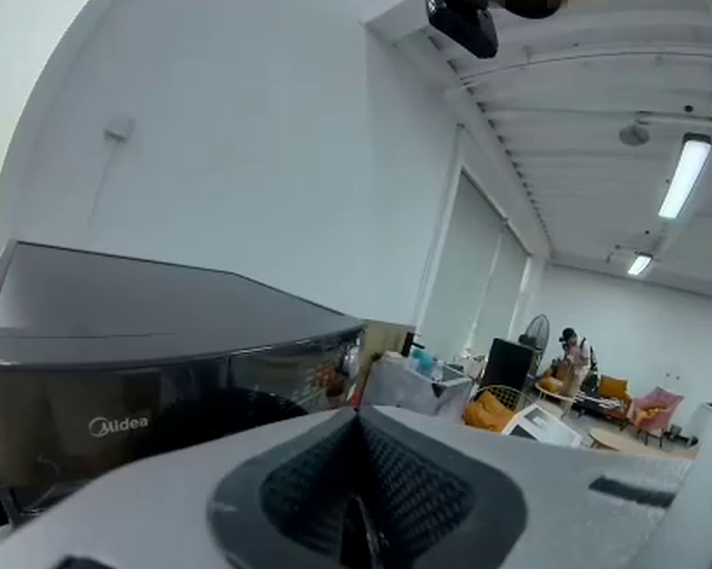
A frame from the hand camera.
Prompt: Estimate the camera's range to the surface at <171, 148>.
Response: Depth: 0.79 meters.

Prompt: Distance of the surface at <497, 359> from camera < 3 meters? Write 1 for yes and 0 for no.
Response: 1

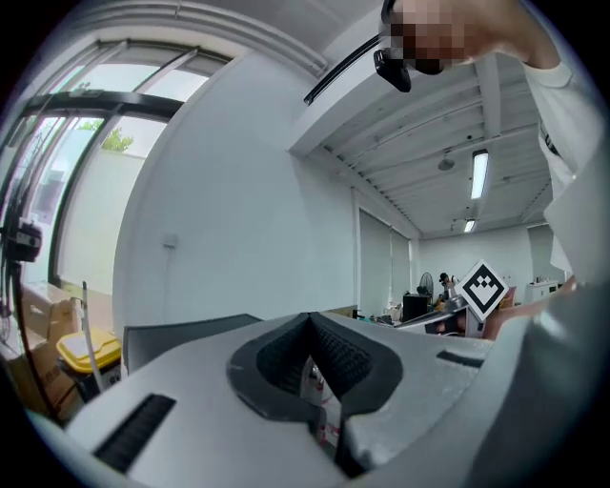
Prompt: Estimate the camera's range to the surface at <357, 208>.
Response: Depth: 2.10 meters.

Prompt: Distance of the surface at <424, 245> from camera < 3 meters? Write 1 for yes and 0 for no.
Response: 0

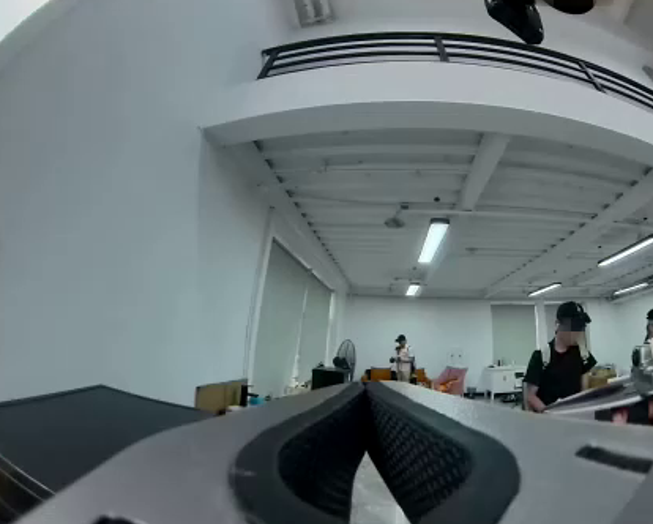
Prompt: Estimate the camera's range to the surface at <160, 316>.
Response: Depth: 1.27 meters.

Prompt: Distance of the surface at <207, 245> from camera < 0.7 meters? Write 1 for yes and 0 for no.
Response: 0

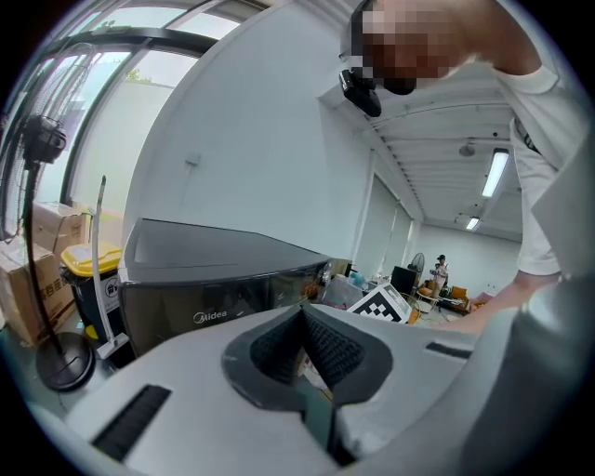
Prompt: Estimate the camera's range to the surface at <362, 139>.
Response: Depth: 1.68 meters.

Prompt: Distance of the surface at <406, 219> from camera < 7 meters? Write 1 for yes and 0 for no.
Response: 1

